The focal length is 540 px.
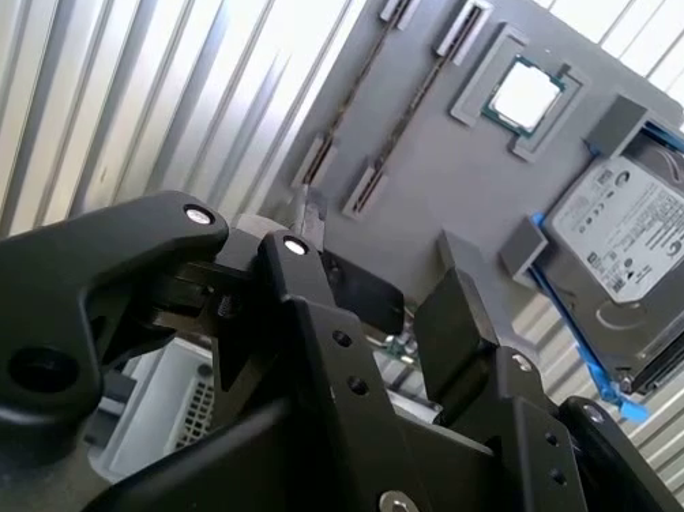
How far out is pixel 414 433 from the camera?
0.084 m

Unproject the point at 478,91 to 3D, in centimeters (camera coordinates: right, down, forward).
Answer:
(8.1, -9.7, 31.9)

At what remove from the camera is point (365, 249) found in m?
0.378

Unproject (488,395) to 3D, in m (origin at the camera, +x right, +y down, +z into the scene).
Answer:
(0.030, 0.028, 0.108)

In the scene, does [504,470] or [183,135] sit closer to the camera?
[504,470]

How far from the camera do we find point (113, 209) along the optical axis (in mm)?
94

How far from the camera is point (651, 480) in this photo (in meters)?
0.097

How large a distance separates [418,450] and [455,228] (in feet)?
0.982

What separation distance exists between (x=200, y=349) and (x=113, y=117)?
0.159 meters

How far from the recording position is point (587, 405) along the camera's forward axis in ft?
0.377

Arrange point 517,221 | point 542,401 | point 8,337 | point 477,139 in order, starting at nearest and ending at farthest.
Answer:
point 8,337
point 542,401
point 477,139
point 517,221

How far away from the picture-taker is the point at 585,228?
1.038 feet

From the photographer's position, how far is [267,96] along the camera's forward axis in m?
0.338

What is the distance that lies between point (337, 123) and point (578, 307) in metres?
0.178

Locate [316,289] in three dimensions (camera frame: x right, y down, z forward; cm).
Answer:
(-0.5, 0.6, 10.3)

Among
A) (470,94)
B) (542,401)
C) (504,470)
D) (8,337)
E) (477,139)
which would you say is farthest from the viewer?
(477,139)

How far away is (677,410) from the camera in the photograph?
1.503 feet

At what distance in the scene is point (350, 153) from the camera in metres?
0.346

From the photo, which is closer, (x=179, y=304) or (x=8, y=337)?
(x=8, y=337)

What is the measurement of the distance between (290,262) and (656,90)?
12.48 inches

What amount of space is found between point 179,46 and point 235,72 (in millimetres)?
35

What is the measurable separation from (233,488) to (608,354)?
24.6 cm

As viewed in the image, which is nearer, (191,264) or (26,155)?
(191,264)
